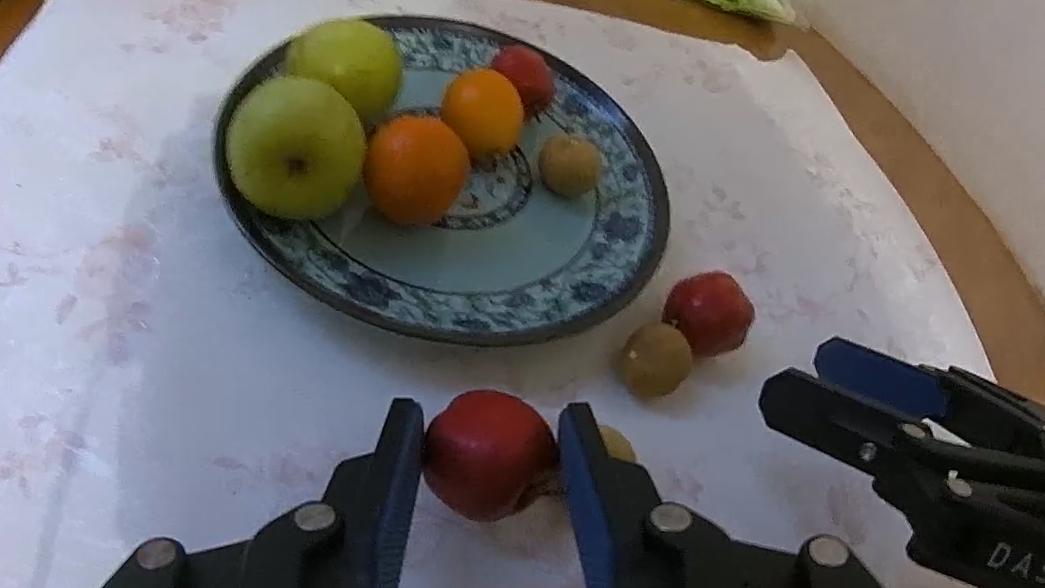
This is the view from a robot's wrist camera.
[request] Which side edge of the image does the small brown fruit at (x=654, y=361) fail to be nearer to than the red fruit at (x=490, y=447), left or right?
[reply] Left
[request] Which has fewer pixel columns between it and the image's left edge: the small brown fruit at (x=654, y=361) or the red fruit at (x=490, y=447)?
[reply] The red fruit
